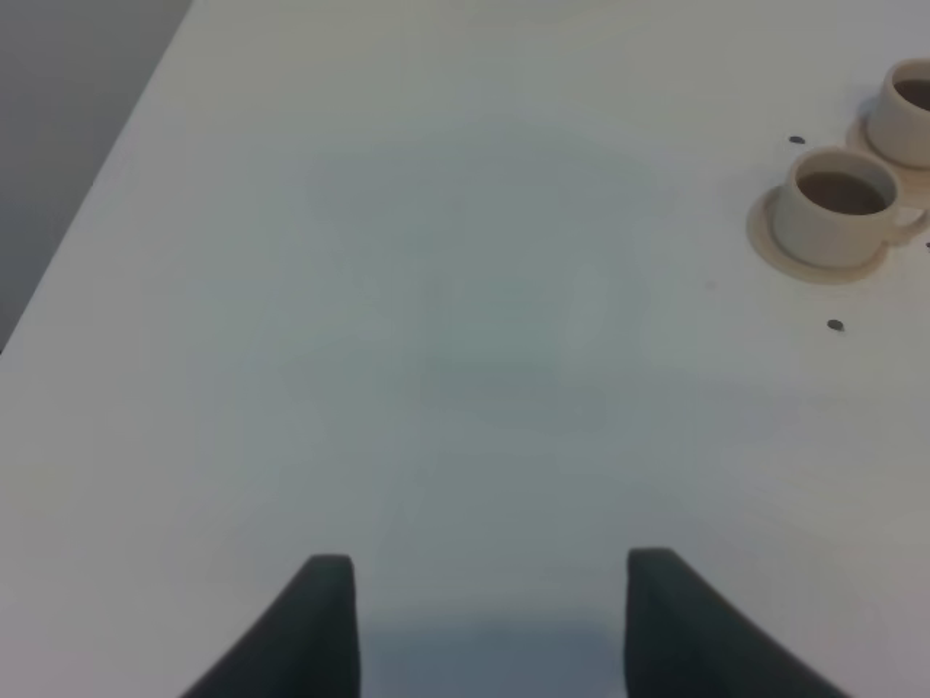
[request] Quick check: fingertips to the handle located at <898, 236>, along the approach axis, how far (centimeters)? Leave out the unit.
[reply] 27.5
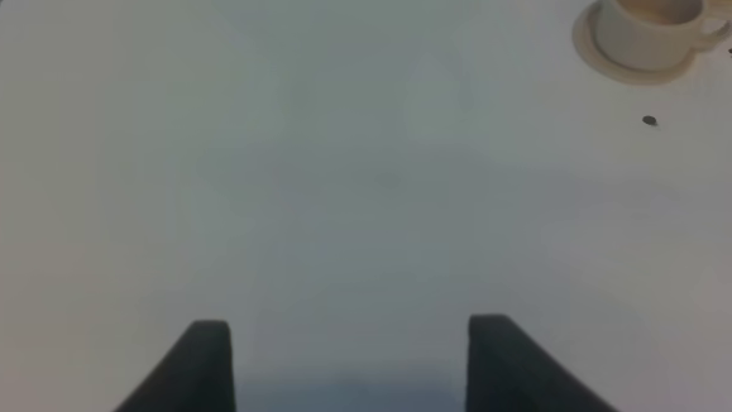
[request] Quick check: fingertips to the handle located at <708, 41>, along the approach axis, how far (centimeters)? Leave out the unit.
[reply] 27.5
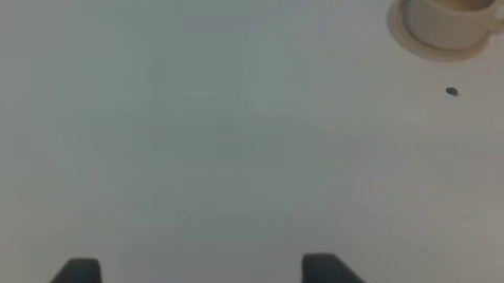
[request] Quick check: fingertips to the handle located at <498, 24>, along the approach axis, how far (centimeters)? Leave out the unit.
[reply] 27.4
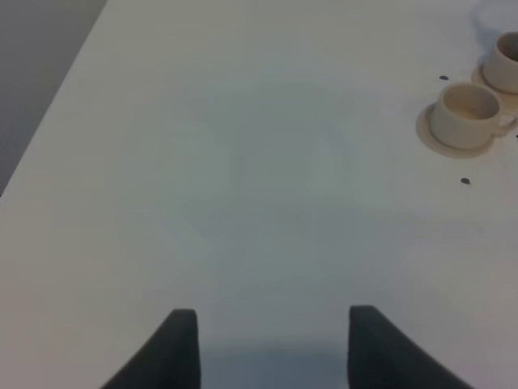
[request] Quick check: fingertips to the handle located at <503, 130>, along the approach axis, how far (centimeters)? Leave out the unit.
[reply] 27.4
